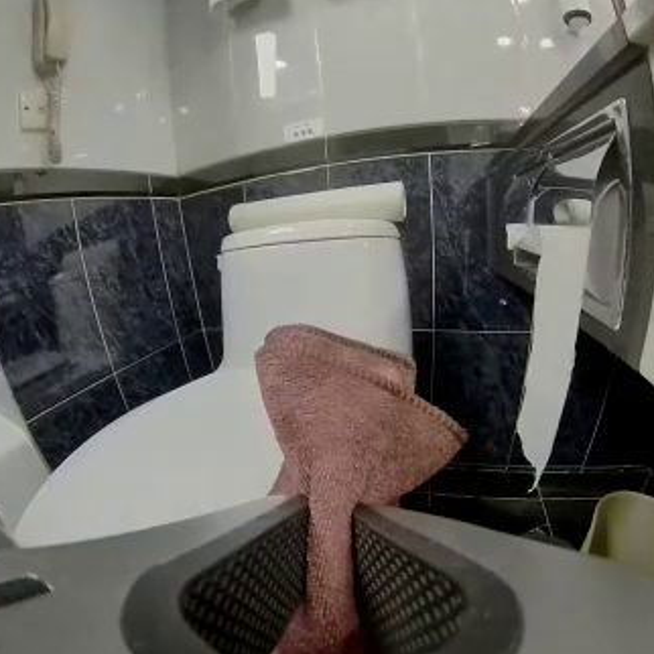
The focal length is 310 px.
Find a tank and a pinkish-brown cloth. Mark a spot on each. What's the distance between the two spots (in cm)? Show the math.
Tank: at (338, 277), depth ≈ 53.6 cm
Pinkish-brown cloth: at (356, 435), depth ≈ 10.6 cm
Gap across the image ≈ 15.1 cm
Depth gap = 53.6 - 10.6 = 43.0 cm
Straight-line distance = √(gap across the image² + depth gap²) = √(15.1² + 43.0²) = 45.6 cm
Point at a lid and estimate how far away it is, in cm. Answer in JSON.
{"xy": [319, 230], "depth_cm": 51.9}
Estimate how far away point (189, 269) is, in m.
0.86
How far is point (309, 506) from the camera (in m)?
0.10
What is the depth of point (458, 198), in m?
0.59
